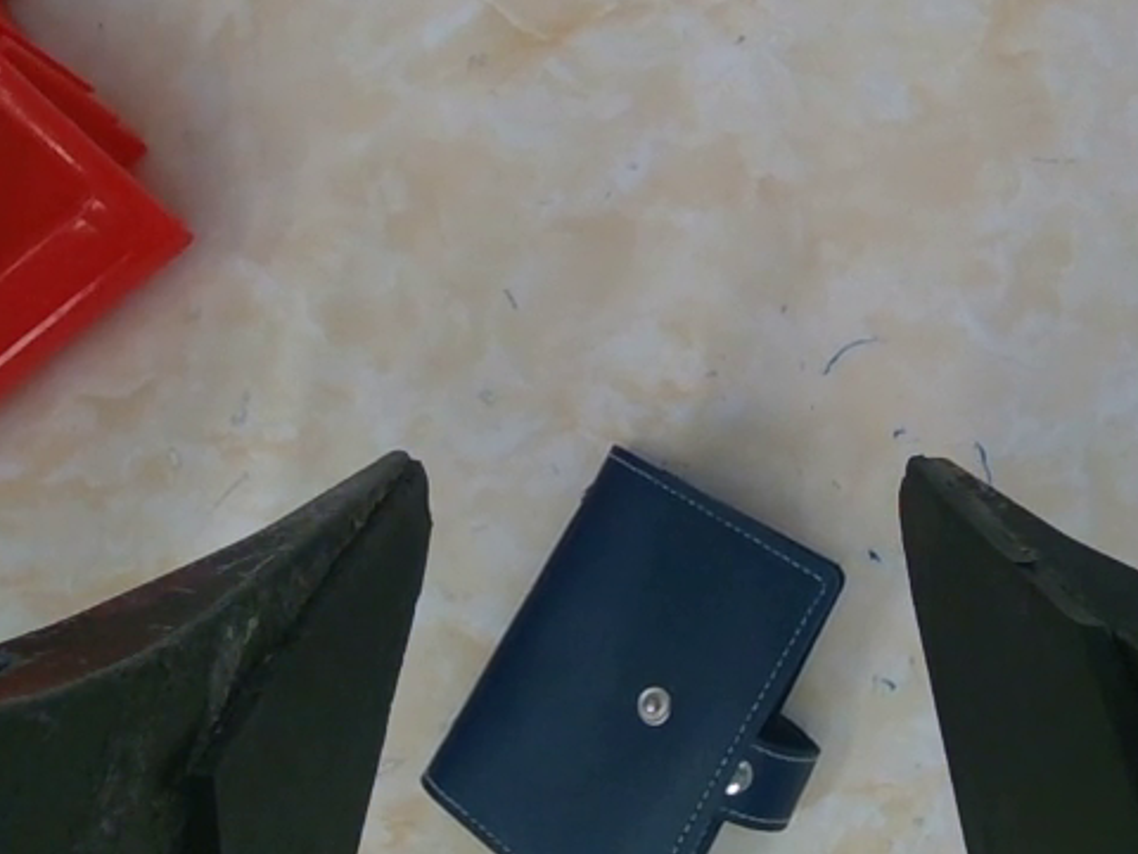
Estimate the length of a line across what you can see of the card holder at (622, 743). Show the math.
True size: about 8.6 cm
Edges: (510, 627), (799, 791)
Apparent size = sqrt((799 - 510)^2 + (791 - 627)^2) = 332 px
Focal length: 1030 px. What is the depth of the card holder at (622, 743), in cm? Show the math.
Depth = focal length * true size / apparent size = 1030 * 8.6 / 332 = 26.7 cm
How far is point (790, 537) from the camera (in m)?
0.291
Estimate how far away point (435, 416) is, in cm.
31.1
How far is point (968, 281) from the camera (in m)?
0.304
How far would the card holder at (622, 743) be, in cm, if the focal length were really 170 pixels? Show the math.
Depth = focal length * true size / apparent size = 170 * 8.6 / 332 = 4.4 cm
